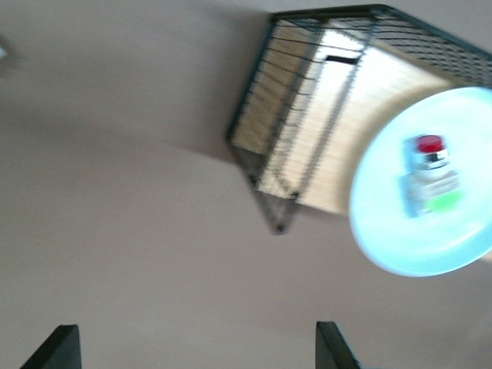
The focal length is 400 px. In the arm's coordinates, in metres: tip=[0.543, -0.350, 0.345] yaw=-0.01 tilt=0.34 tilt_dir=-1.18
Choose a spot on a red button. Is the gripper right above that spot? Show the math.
Red button: pixel (429, 144)
Going straight down, the gripper lands at: (176, 122)
Error right in the picture ≈ 0.212 m
Error up in the picture ≈ 0.014 m, ignoring height (the point only appears below the landing spot because of the viewpoint)
Picture right, in the arm's axes = (cos(yaw), sin(yaw)) = (cos(-0.01), sin(-0.01)) = (1.000, -0.010)
Picture up, in the arm's axes = (-sin(yaw), cos(yaw)) = (0.010, 1.000)
Move = error right · picture right + error up · picture up = 0.212 · (1.000, -0.010) + 0.014 · (0.010, 1.000) = (0.212, 0.012) m
Goal = tip + move = (0.543, -0.350) + (0.212, 0.012) = (0.755, -0.338) m
Distance to move = √(0.212² + 0.012²) = 0.212 m
Lined up (within 0.02 m)? 0.212 ≥ 0.02, so no
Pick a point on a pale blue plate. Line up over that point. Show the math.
Pale blue plate: pixel (486, 127)
Going straight down, the gripper lands at: (176, 122)
Error right in the picture ≈ 0.277 m
Error up in the picture ≈ 0.023 m
Picture right, in the arm's axes = (cos(yaw), sin(yaw)) = (cos(-0.01), sin(-0.01)) = (1.000, -0.010)
Picture up, in the arm's axes = (-sin(yaw), cos(yaw)) = (0.010, 1.000)
Move = error right · picture right + error up · picture up = 0.277 · (1.000, -0.010) + 0.023 · (0.010, 1.000) = (0.277, 0.020) m
Goal = tip + move = (0.543, -0.350) + (0.277, 0.020) = (0.820, -0.330) m
Distance to move = √(0.277² + 0.020²) = 0.278 m
Lined up before moving (within 0.02 m)? 0.278 ≥ 0.02, so no
